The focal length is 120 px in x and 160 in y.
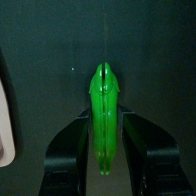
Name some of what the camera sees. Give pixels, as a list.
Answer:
- green pea pod [102, 115]

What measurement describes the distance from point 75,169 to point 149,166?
0.04 metres

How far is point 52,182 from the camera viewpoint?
0.220 ft

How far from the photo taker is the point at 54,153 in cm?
7.1

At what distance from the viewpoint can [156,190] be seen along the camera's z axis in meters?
0.06

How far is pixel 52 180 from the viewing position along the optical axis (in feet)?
0.22

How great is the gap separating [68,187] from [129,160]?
0.06 meters

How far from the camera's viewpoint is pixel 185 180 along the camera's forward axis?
0.07m

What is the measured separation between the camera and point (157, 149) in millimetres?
72

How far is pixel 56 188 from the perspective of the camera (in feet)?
0.21

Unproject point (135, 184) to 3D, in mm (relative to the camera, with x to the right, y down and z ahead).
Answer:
(31, 54, 100)

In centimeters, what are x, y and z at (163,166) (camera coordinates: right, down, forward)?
(3.9, 3.1, 7.1)

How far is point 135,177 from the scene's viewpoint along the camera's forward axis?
100mm
